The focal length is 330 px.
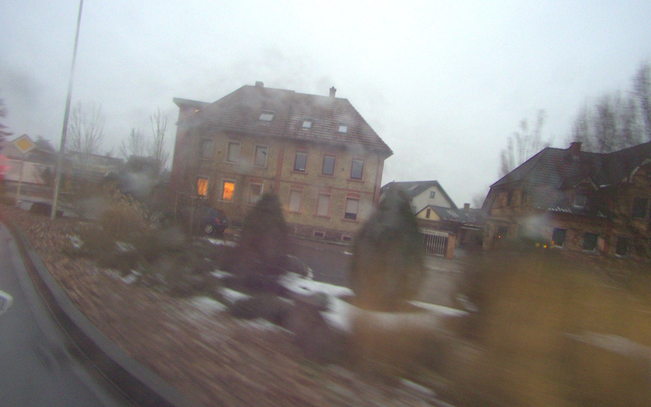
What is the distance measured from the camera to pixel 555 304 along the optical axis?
3368 millimetres

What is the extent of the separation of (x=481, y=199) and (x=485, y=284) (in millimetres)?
7374

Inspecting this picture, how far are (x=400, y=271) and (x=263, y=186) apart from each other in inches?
835

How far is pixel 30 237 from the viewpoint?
7.56 metres

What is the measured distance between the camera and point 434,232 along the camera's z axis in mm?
27685

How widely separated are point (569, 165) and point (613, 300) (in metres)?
7.63

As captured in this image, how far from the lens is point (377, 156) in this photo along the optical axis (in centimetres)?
2582

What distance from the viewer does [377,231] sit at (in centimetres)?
676

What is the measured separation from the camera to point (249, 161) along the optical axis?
26558mm

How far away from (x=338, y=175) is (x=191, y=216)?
616 inches

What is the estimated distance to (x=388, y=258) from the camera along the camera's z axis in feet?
21.3

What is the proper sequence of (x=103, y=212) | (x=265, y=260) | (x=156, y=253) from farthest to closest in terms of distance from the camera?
1. (x=103, y=212)
2. (x=156, y=253)
3. (x=265, y=260)

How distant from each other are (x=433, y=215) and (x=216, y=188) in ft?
87.5

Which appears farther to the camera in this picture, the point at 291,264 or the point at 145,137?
the point at 145,137

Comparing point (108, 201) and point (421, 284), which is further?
point (108, 201)

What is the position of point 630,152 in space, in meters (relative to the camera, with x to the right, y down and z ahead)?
(6.74, -1.29, 7.43)

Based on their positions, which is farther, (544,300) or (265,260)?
(265,260)

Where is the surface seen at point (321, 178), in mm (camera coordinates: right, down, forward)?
(-441, -2562, 26140)

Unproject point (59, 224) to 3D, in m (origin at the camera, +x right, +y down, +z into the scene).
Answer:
(-8.56, 0.36, 10.68)

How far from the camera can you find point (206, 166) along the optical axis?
484 inches

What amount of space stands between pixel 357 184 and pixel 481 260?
2021cm

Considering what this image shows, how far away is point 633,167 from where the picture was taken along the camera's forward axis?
772 centimetres

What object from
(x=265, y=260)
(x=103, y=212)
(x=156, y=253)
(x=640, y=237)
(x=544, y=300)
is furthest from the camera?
(x=103, y=212)
